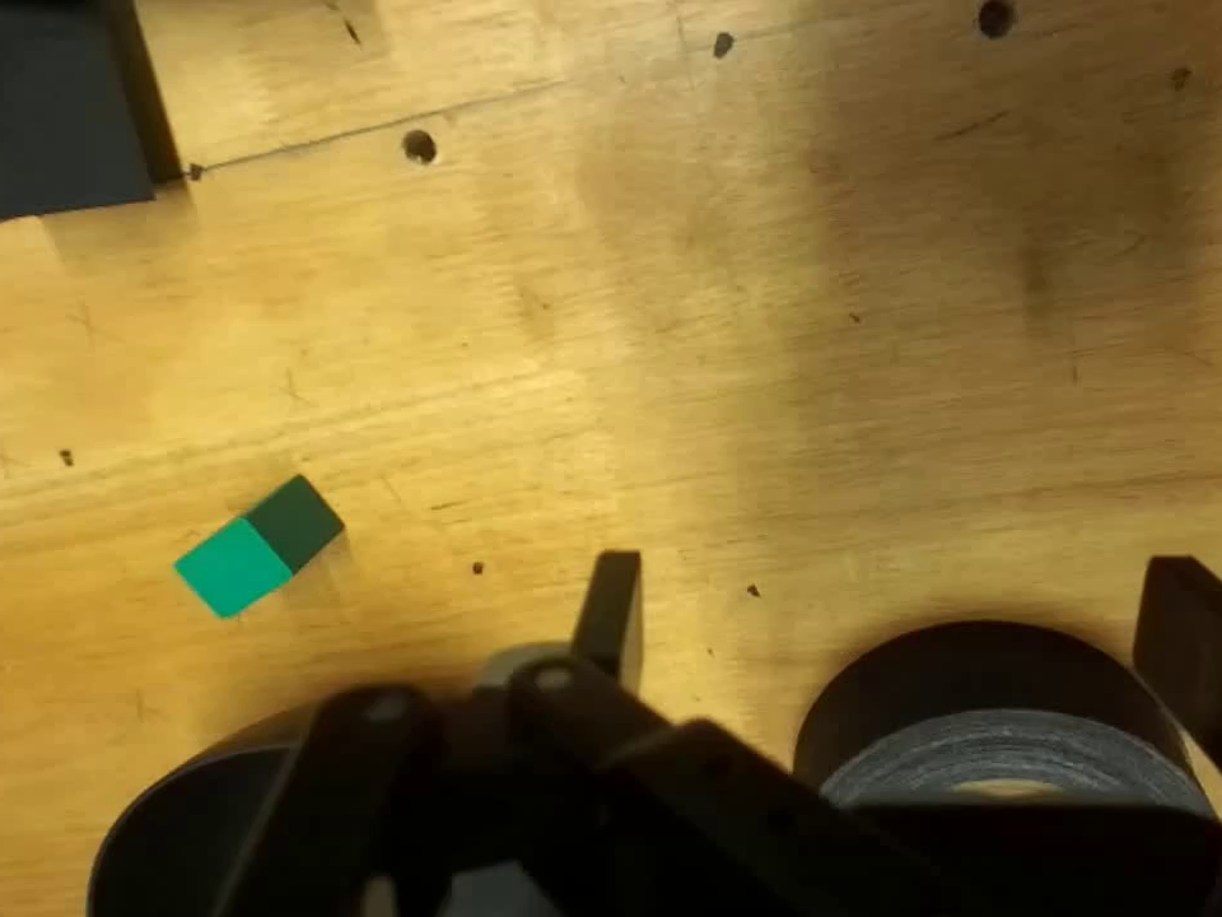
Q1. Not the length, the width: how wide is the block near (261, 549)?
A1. Approximately 23 millimeters.

